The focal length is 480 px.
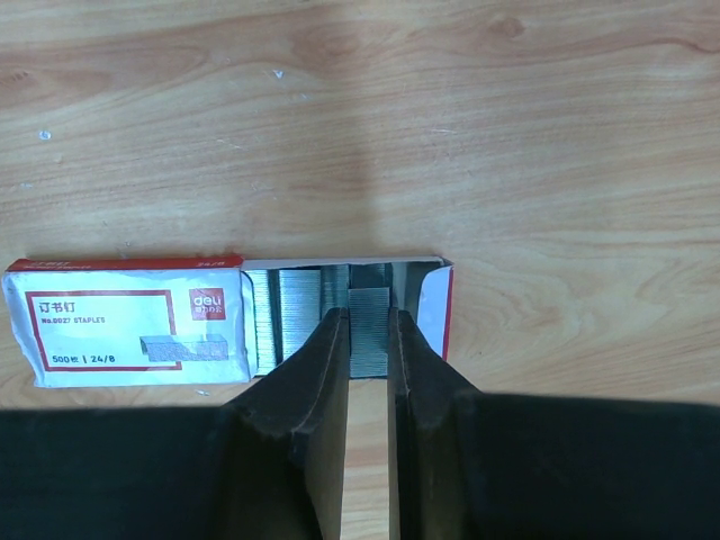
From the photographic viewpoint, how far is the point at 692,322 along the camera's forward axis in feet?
0.53

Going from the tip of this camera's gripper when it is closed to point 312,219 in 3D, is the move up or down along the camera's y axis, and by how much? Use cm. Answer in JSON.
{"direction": "up", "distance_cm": 3.2}

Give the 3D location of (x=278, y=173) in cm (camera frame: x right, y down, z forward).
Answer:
(-2.4, -2.8, 14.2)

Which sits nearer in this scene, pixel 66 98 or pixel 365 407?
pixel 66 98

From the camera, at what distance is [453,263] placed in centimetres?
15.3

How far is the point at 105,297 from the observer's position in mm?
141

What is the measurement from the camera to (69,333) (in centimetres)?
14.4

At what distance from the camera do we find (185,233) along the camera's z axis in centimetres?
14.8

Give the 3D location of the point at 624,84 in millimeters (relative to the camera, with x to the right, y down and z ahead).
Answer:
(76, -53, 137)

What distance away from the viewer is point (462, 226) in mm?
149

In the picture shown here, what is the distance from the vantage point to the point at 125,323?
5.66 inches

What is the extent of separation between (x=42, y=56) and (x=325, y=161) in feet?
0.27

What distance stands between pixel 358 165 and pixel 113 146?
0.07 m

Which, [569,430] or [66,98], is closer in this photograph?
[569,430]

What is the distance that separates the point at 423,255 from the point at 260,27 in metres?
0.08

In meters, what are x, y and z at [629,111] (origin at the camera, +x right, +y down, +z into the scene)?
(0.079, -0.046, 0.139)

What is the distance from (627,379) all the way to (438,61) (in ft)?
0.41

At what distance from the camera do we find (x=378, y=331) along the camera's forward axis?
0.15 meters

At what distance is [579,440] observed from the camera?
0.03 metres

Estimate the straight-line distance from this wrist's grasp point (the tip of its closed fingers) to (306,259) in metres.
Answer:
0.02

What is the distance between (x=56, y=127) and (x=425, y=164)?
0.11 meters

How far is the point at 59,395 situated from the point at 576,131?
0.617ft

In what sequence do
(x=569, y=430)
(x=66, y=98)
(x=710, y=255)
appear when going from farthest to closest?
(x=710, y=255)
(x=66, y=98)
(x=569, y=430)

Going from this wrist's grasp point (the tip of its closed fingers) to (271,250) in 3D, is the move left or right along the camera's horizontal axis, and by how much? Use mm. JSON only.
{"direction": "left", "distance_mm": 23}

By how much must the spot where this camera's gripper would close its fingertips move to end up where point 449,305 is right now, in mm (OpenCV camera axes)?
(32, -6, 0)

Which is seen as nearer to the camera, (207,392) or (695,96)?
(695,96)

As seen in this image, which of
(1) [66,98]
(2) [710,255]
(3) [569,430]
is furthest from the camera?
(2) [710,255]
